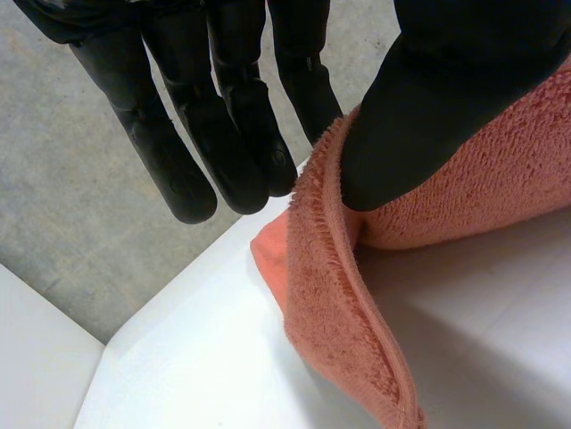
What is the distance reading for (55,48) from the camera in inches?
21.61

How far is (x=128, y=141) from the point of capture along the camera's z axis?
0.602 meters

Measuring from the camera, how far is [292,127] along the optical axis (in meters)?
0.678

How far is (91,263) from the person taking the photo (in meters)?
0.617

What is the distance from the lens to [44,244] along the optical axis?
1.939 feet

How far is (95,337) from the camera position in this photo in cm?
64.0

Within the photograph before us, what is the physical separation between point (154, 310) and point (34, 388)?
0.611ft

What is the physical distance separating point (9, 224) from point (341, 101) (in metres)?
0.629

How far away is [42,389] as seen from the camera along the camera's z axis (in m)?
0.451

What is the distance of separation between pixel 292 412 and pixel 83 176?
1.770 ft

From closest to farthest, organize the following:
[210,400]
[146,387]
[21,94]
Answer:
[210,400]
[146,387]
[21,94]

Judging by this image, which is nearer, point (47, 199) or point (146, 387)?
point (146, 387)

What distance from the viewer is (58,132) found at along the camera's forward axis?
56.9cm

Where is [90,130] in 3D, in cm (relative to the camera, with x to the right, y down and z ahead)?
(-32.7, -14.6, 58.1)

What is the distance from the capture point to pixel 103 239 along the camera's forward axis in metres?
0.616

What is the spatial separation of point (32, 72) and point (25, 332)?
39.7cm

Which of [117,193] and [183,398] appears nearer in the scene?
[183,398]

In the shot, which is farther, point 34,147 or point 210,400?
point 34,147

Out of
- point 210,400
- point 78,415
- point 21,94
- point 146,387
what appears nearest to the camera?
point 210,400

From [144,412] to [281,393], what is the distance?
187 millimetres

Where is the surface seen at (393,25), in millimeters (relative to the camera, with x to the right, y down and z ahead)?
(216, -389, 705)

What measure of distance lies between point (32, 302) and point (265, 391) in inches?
19.49

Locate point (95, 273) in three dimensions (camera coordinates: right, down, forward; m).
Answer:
(-0.342, 0.099, 0.622)
